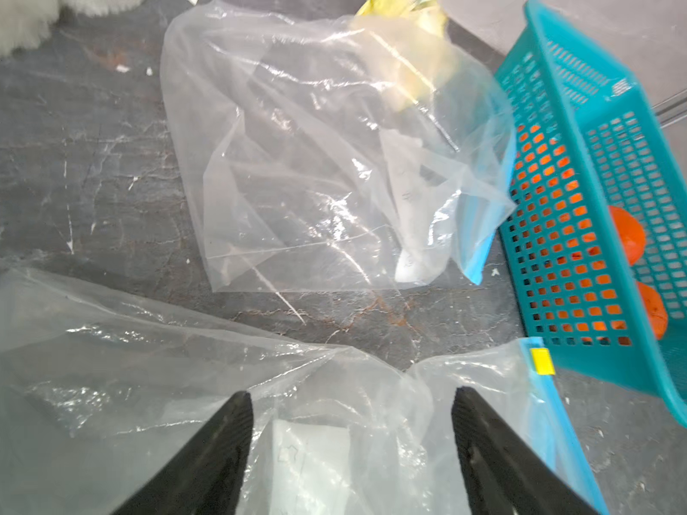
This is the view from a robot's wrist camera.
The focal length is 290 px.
Measured from the camera, the closer of point 174,486 and point 640,444 is point 174,486.
A string stretched from point 640,444 to point 179,201 would measure 52.1 centimetres.
Point 100,232 and point 214,383 sit about 9.8 centimetres from each other.
From the lens, point 214,383 is about 16.4 centimetres away.
In the real scene, point 174,486 and point 21,426 are separated by 12.3 centimetres, point to point.
The distance between the lens and point 100,232 is 15.9 centimetres.
